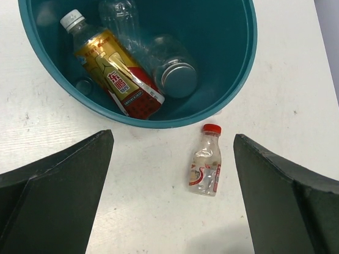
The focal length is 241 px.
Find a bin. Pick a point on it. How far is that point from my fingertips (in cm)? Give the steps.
Where the fingertips would meet: pixel (172, 137), depth: about 14.9 cm
Bin: pixel (230, 16), depth: about 30.7 cm
Forward = object depth - fingertip depth = 30.7 - 14.9 = 15.8 cm
Right of the fingertips: about 7.0 cm
Down from the fingertips: about -13.8 cm
Total distance = sqrt(forward^2 + right^2 + down^2) = sqrt(15.8^2 + 7.0^2 + (-13.8)^2) = 22.1 cm
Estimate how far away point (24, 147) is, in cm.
41.5
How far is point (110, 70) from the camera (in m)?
0.333
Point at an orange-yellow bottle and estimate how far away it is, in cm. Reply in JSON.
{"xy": [115, 73], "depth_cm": 33.5}
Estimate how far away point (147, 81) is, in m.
0.358
